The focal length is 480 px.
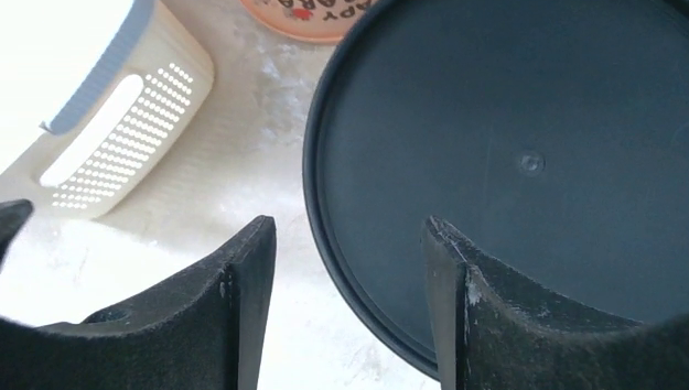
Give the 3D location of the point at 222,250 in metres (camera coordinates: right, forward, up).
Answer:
(-0.029, 0.114, -0.013)

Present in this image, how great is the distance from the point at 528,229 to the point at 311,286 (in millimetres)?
300

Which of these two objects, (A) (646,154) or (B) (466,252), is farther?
(A) (646,154)

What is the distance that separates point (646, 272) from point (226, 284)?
0.221 m

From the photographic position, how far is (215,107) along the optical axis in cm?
53.5

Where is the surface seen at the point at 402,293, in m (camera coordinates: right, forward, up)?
(0.030, 0.243, -0.050)

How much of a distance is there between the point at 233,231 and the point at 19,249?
0.832 ft

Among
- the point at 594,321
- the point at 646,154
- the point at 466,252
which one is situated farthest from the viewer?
the point at 646,154

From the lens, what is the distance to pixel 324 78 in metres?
0.255

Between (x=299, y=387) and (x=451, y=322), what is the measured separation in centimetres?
42.4

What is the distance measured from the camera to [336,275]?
0.242 meters

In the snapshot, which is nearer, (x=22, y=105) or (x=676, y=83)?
(x=676, y=83)

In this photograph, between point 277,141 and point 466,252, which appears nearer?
point 466,252

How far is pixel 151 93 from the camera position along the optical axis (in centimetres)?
42.8

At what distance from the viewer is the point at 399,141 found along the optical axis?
0.254 meters

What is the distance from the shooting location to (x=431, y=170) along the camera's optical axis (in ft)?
0.821

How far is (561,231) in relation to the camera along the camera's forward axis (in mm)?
239

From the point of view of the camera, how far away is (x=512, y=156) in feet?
0.809

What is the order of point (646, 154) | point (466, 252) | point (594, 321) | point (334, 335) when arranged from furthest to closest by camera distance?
point (334, 335) → point (646, 154) → point (466, 252) → point (594, 321)

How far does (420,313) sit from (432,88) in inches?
4.65

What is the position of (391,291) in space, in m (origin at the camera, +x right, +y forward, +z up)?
(0.024, 0.243, -0.049)

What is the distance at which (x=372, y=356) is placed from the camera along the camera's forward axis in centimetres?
48.5

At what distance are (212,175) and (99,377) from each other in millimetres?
491
